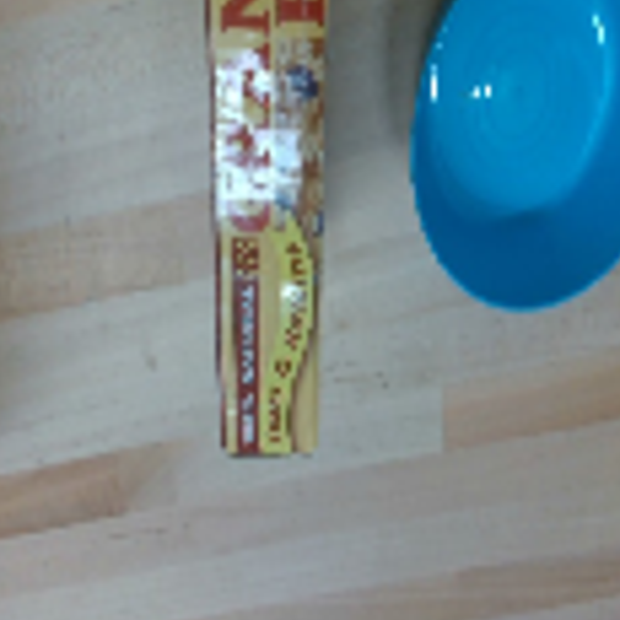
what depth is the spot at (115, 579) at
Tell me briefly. 43.5 cm or so.
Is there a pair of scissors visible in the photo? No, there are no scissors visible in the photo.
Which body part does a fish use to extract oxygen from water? A fish uses its gills to extract oxygen from water.
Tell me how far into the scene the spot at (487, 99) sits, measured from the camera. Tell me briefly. Somewhere near 32.7 cm.
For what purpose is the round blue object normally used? It is a bowl, which is normally used for holding or serving food.
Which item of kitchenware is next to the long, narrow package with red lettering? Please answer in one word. Bowl
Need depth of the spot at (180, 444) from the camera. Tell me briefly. Roughly 39.8 cm from the viewpoint.
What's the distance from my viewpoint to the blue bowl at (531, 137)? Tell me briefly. 33.4 cm.
